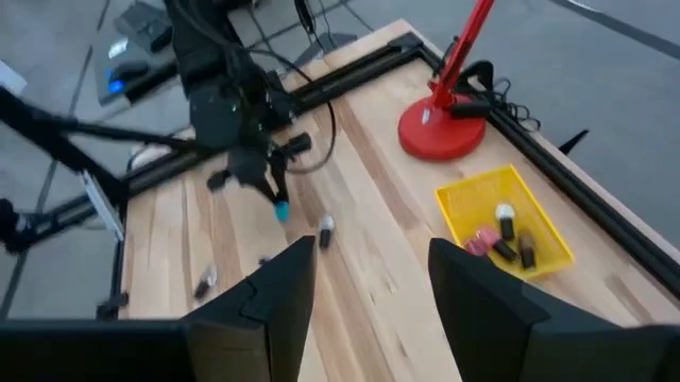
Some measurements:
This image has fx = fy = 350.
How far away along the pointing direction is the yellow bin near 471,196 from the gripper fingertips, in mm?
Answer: 368 mm
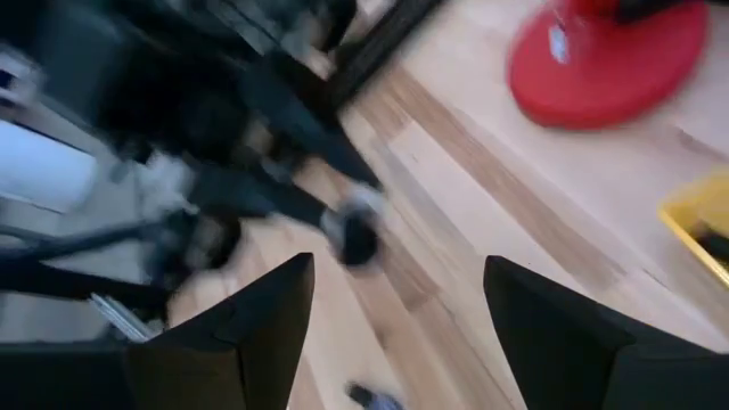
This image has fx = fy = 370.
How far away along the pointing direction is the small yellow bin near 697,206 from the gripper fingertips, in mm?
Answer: 112 mm
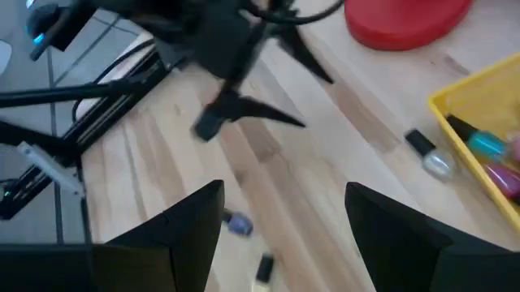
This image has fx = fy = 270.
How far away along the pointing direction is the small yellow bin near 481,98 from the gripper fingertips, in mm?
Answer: 167 mm
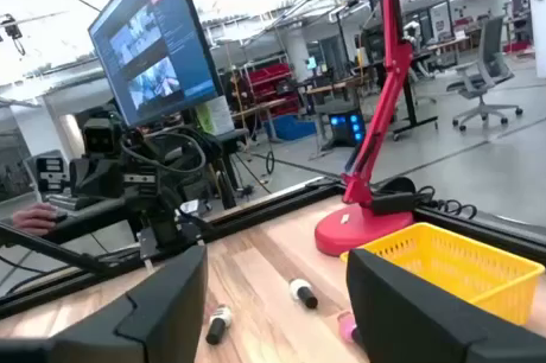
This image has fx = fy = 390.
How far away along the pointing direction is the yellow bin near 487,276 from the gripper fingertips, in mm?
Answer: 226 mm
